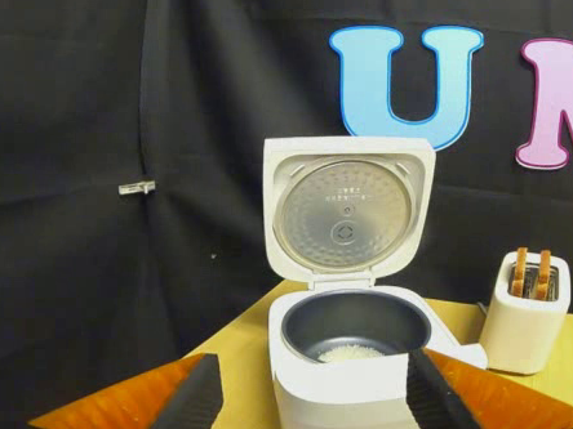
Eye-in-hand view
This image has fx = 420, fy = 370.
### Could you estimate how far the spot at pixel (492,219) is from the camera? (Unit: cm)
80

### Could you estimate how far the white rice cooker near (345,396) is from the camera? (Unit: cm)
35

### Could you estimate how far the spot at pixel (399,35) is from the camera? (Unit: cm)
76

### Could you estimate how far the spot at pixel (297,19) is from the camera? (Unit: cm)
83

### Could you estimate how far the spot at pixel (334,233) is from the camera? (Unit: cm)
59

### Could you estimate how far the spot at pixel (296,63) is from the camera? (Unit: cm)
87

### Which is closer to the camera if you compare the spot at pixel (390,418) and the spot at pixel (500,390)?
spot at pixel (500,390)

